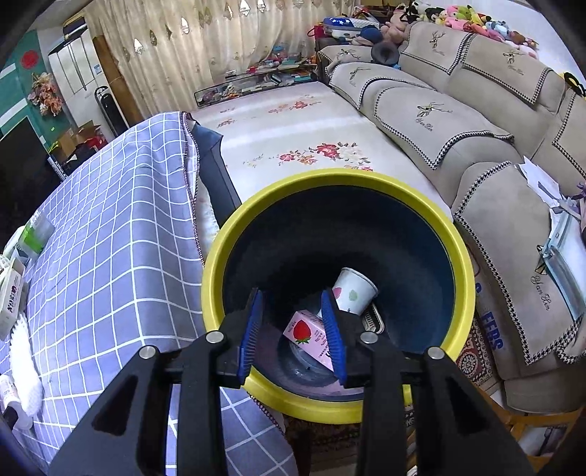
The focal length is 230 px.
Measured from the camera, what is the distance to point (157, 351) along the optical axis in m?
0.064

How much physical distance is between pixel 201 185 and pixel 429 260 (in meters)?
0.298

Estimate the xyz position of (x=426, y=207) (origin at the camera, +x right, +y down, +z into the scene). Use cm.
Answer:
(13.1, -3.1, 19.0)

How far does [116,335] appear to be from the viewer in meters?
0.109

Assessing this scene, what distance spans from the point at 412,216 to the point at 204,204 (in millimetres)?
246

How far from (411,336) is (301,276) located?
0.170m

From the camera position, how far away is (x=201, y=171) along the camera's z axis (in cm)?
41.5

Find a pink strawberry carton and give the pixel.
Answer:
[306, 337]

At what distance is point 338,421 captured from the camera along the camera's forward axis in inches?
4.14

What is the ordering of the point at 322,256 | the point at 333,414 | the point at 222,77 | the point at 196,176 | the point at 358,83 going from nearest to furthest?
the point at 333,414 → the point at 196,176 → the point at 322,256 → the point at 358,83 → the point at 222,77

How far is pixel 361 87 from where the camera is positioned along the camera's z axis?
1123 millimetres

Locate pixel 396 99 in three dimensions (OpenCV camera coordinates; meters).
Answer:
(0.527, -0.703, 0.875)

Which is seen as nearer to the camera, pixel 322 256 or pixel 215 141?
pixel 322 256

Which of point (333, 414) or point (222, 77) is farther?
point (222, 77)

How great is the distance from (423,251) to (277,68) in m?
2.366

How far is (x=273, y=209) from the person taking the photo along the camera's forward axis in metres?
0.236

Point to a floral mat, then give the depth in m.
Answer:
(293, 128), 1.262 m

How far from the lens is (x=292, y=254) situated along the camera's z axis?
0.288 metres

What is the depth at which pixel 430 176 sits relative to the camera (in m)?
0.795

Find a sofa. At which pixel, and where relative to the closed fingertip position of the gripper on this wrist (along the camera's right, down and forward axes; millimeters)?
(458,121), offset (682, -522, 505)

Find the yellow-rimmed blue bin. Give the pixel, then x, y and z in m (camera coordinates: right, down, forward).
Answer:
[226,253], at (-0.059, 0.012, 0.200)

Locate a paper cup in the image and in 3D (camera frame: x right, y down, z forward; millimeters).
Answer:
(353, 291), at (85, 70, 294)
